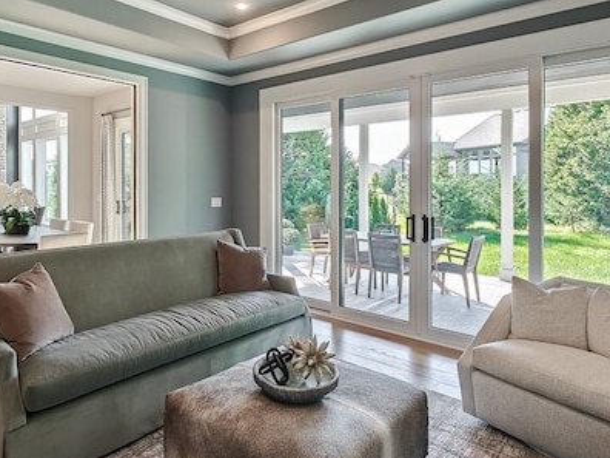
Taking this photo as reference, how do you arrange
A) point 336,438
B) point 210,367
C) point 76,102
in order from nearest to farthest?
point 336,438
point 210,367
point 76,102

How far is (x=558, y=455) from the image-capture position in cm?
232

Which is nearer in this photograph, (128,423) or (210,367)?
(128,423)

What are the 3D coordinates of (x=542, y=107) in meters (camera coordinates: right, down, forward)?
(1.75, -0.93, 3.29)

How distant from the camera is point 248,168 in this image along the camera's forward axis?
5162 millimetres

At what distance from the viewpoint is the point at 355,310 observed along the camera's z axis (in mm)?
4511

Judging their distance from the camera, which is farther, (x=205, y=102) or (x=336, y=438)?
(x=205, y=102)

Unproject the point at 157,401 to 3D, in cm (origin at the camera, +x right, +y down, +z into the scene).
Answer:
(-82, 93, 245)

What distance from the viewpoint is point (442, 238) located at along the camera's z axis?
3.94 metres

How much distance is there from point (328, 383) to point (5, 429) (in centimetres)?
137

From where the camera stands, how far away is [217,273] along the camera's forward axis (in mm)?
3511

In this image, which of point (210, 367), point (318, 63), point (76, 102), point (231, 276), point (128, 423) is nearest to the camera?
point (128, 423)

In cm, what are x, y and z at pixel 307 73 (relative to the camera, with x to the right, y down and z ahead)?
(1, -171, 452)

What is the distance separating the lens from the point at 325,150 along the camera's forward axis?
4.58 metres

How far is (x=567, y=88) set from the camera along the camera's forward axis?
3254 mm

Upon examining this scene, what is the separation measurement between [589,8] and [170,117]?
381 cm

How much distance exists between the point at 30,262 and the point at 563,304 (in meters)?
3.01

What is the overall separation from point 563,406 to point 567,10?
102 inches

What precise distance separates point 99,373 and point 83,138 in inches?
225

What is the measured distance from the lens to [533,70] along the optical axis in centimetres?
328

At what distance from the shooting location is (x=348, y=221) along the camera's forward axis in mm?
4496

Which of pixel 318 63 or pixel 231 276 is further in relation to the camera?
pixel 318 63

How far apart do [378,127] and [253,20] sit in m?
1.63
